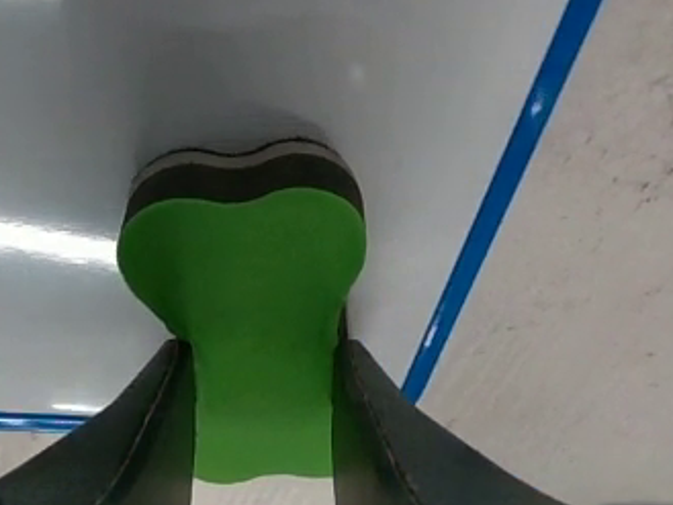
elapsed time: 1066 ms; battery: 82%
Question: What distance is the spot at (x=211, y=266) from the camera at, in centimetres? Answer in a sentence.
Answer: The camera sees the spot at (x=211, y=266) at a depth of 12.9 cm.

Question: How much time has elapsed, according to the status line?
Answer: 1066 ms

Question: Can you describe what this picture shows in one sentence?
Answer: A gripper with dark fingers holds a green, bone-shaped eraser over a shiny, whitish-grey board with blue edging, which rests on a pale, speckled surface.

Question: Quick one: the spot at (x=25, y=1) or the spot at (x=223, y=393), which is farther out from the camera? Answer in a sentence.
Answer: When the spot at (x=223, y=393) and the spot at (x=25, y=1) are compared by camera distance, the farther is the spot at (x=223, y=393).

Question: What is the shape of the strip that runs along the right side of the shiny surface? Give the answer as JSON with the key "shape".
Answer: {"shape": "long, thin and straight"}

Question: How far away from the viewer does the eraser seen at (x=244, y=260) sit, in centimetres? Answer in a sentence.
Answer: Seen from the camera, the eraser seen at (x=244, y=260) lies at a depth of 12.9 cm.

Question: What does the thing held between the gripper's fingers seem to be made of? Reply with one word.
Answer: Foam

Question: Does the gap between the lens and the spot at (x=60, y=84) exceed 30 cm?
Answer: Nope

